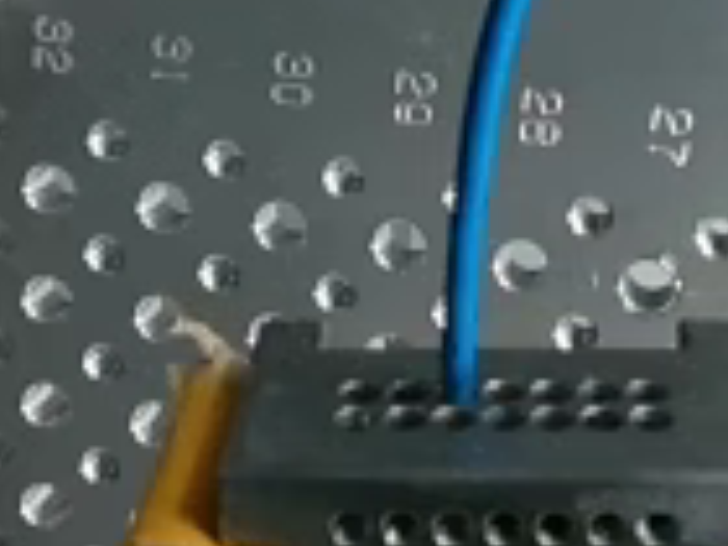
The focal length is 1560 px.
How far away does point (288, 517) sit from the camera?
0.369ft

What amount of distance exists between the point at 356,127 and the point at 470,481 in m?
0.141

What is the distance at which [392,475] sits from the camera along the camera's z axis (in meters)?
0.110

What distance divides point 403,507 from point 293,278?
148 millimetres

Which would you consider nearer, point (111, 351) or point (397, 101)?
point (397, 101)

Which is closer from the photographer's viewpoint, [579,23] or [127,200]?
[579,23]

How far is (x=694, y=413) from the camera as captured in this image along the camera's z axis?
4.50 inches

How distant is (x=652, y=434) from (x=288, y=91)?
0.144 meters

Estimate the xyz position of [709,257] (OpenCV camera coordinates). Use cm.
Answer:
(5.3, -0.2, 23.8)

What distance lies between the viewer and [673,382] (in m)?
0.118

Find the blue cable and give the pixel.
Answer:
(512, 28)

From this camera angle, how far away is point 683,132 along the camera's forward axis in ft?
0.763

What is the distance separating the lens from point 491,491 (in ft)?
0.359

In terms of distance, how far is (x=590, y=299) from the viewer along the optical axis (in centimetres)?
24.6

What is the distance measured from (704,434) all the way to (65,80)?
167mm

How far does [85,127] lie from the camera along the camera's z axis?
258 millimetres

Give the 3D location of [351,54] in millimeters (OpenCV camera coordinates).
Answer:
(-2, -34, 242)
